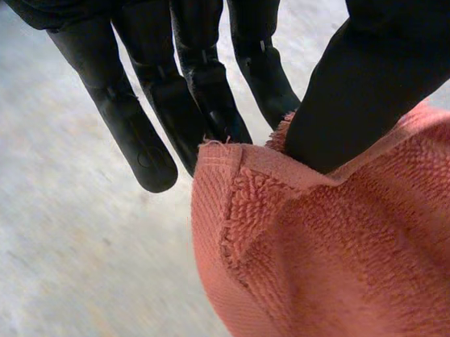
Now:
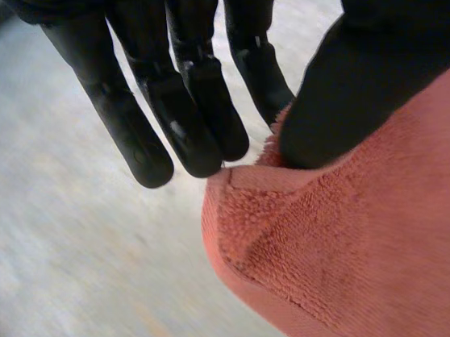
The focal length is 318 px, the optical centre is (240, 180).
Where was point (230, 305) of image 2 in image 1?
[184, 321]
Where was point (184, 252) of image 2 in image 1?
[148, 262]
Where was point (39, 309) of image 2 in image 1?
out of view
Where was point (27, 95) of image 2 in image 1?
[14, 77]
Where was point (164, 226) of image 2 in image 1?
[132, 233]
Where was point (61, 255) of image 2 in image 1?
[23, 248]
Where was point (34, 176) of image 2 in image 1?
[8, 162]
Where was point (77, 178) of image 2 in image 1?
[52, 171]
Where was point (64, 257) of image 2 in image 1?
[26, 250]
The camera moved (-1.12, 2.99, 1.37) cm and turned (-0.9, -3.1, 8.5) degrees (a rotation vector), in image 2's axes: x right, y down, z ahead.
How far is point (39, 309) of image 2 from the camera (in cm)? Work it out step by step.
Match in image 1: out of view, so can't triangulate
Estimated depth ≈ 53.2 cm
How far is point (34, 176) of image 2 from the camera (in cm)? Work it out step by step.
Match in image 1: (8, 162)
Lens distortion: small
Without the rotation = (8, 162) rotated by (0.9, 3.1, -8.5) degrees = (33, 190)
Shift in y = 190 − 176 = 14 px
Pixels from centre = 190 − 180 = 10 px
Depth = (focal length × move down − pixels from centre × move ahead) / shift = (318 × 2.99 − 10 × 1.37) / 14 = (950.82 − 13.7) / 14 = 937.12 / 14 = 66.9 cm
